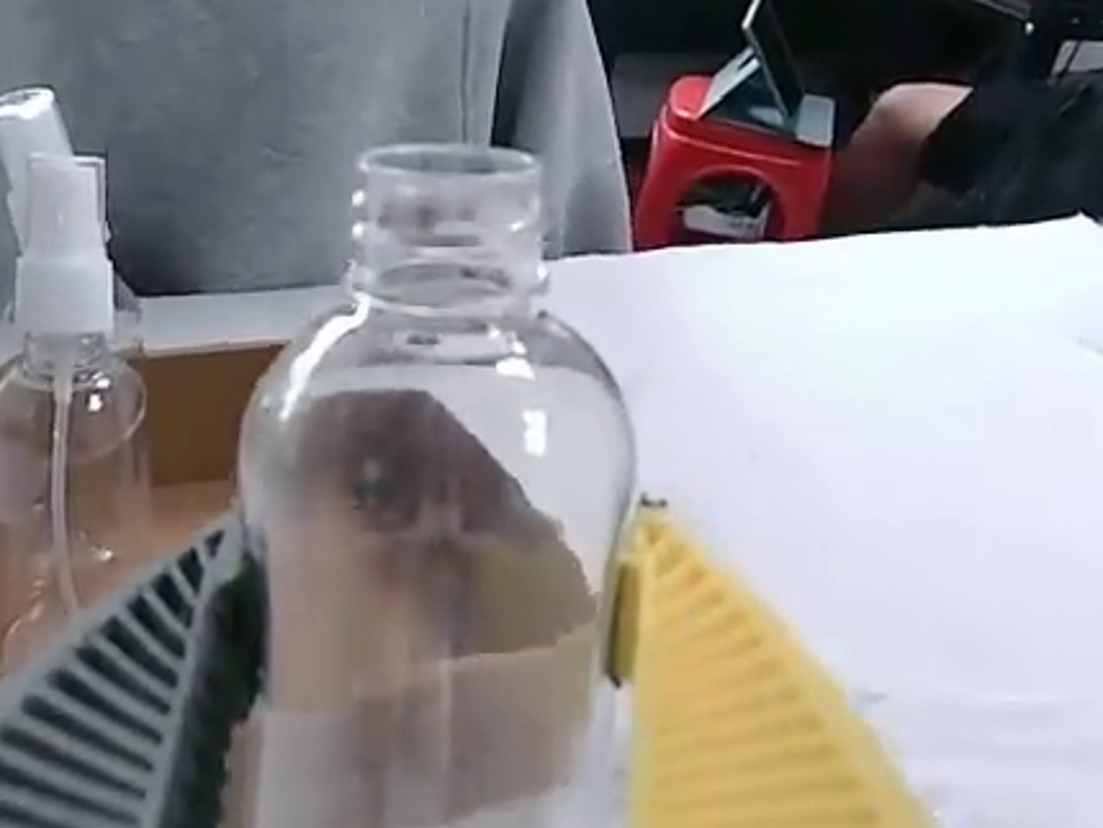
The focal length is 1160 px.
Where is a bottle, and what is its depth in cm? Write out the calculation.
Location: (435, 443)
Opposite edges: (253, 533), (618, 533)
Apparent span = 618 - 253 = 365 px
Physical span ≈ 3.6 cm
Depth = focal length * physical span / apparent span = 1160 * 3.6 / 365 = 11.4 cm
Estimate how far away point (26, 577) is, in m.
0.307
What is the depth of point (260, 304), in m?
0.522
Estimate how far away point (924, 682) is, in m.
0.358
